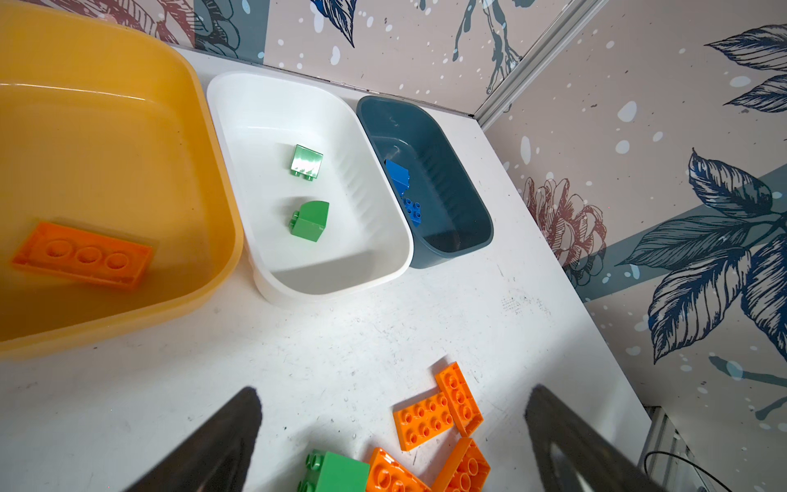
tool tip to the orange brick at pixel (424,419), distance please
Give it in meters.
approx. 0.224m
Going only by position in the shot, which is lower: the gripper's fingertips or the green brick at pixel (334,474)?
the green brick at pixel (334,474)
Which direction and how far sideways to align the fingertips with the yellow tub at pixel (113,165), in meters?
left 0.241m
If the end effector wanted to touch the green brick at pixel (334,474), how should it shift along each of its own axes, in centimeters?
left 4.1cm, down 14.7cm and forward 4.8cm
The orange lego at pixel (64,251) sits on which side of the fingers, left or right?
left
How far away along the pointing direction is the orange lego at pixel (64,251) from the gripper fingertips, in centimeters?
approx. 11.0cm
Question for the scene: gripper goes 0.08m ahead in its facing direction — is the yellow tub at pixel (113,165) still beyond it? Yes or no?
yes
